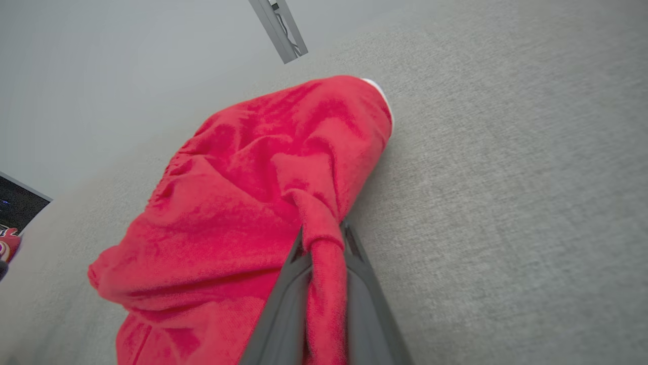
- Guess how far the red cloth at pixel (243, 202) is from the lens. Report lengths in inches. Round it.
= 4
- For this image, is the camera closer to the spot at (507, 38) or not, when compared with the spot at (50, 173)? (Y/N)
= Y.
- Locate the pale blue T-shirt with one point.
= Not found.
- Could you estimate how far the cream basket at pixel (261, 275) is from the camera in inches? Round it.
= No cream basket in view.
